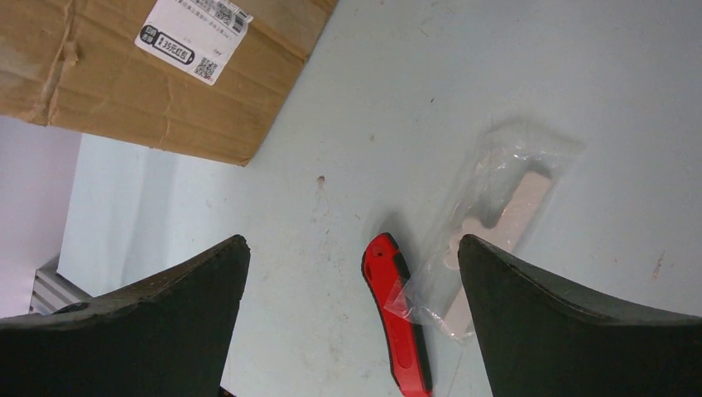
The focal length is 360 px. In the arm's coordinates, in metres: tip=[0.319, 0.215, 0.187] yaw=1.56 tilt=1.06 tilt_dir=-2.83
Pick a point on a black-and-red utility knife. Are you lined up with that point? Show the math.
Black-and-red utility knife: at (386, 272)
Spot straight below the gripper: (457, 235)
Offset right in the picture ~ -0.056 m
Offset up in the picture ~ -0.031 m
Picture right, in the arm's axes = (cos(yaw), sin(yaw)) = (cos(1.56), sin(1.56)) = (0.011, 1.000)
Picture up, in the arm's axes = (-sin(yaw), cos(yaw)) = (-1.000, 0.011)
Move = offset right * picture right + offset up * picture up = -0.056 * (0.011, 1.000) + (-0.031) * (-1.000, 0.011) = (0.030, -0.056) m
Target = tip + move = (0.319, 0.215) + (0.030, -0.056) = (0.349, 0.159) m
Distance to move = sqrt(0.030**2 + (-0.056)**2) = 0.064 m
Lined up (within 0.02 m)? 0.064 >= 0.02, so no
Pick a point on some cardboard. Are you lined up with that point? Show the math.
Cardboard: at (86, 84)
Spot straight below the gripper: (457, 235)
Offset right in the picture ~ -0.210 m
Offset up in the picture ~ 0.110 m
Picture right, in the arm's axes = (cos(yaw), sin(yaw)) = (cos(1.56), sin(1.56)) = (0.011, 1.000)
Picture up, in the arm's axes = (-sin(yaw), cos(yaw)) = (-1.000, 0.011)
Move = offset right * picture right + offset up * picture up = -0.210 * (0.011, 1.000) + 0.110 * (-1.000, 0.011) = (-0.112, -0.209) m
Target = tip + move = (0.319, 0.215) + (-0.112, -0.209) = (0.207, 0.006) m
Distance to move = sqrt((-0.112)**2 + (-0.209)**2) = 0.237 m
Lined up (within 0.02 m)? 0.237 >= 0.02, so no
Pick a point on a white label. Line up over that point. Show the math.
White label: at (194, 31)
Spot straight below the gripper: (457, 235)
Offset right in the picture ~ -0.169 m
Offset up in the picture ~ 0.165 m
Picture right, in the arm's axes = (cos(yaw), sin(yaw)) = (cos(1.56), sin(1.56)) = (0.011, 1.000)
Picture up, in the arm's axes = (-sin(yaw), cos(yaw)) = (-1.000, 0.011)
Move = offset right * picture right + offset up * picture up = -0.169 * (0.011, 1.000) + 0.165 * (-1.000, 0.011) = (-0.167, -0.167) m
Target = tip + move = (0.319, 0.215) + (-0.167, -0.167) = (0.152, 0.048) m
Distance to move = sqrt((-0.167)**2 + (-0.167)**2) = 0.236 m
Lined up before the move (within 0.02 m)? 0.236 >= 0.02, so no
